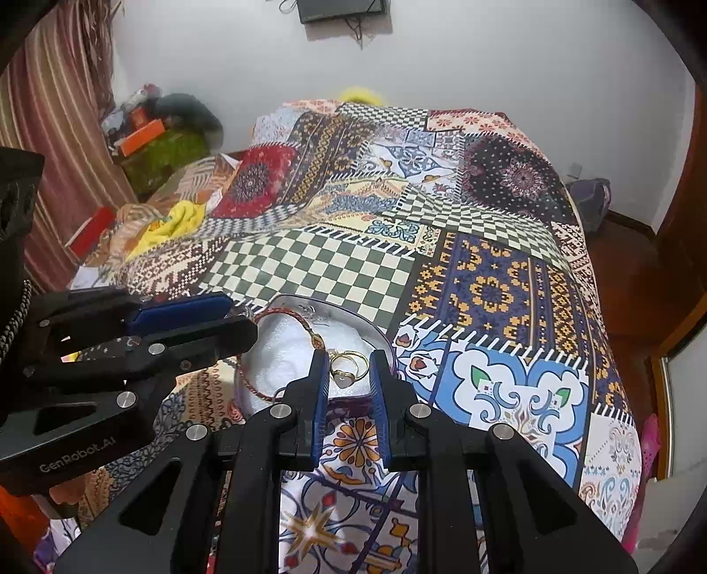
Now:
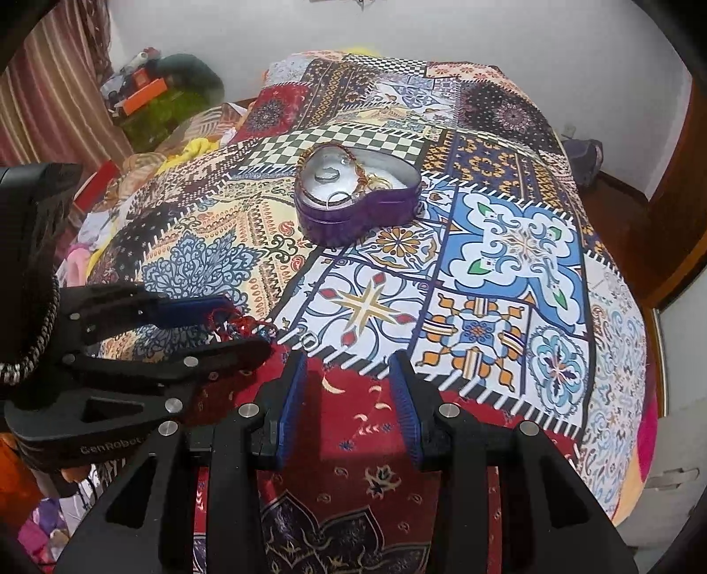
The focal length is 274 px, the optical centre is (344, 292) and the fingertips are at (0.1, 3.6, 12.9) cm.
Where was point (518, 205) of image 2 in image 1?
[523, 361]
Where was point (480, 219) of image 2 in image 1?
[470, 395]
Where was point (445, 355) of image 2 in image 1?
out of view
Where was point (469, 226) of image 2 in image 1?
[454, 410]
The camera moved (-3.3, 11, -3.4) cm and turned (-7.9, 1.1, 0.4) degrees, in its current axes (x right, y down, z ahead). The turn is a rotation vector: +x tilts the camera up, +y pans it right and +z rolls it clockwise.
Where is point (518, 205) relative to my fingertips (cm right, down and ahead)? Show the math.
Same point in image 1: (523, 361)
Lens distortion: too large to triangulate
Estimated depth ≈ 21.3 cm
Right of the camera ≈ 16.5 cm
Down from the camera ≈ -8.3 cm
Offset = (right, down, depth) − fingertips = (16.5, -8.3, 21.3) − (0.1, 3.6, 12.9) = (16.4, -11.9, 8.4) cm
Between the fingers? no
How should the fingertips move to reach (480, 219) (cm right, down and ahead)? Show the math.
Same point in image 1: (470, 395)
Lens distortion: too large to triangulate
Estimated depth ≈ 20.7 cm
Right of the camera ≈ 11.6 cm
Down from the camera ≈ -6.2 cm
Offset = (right, down, depth) − fingertips = (11.6, -6.2, 20.7) − (0.1, 3.6, 12.9) = (11.5, -9.8, 7.8) cm
Between the fingers? no
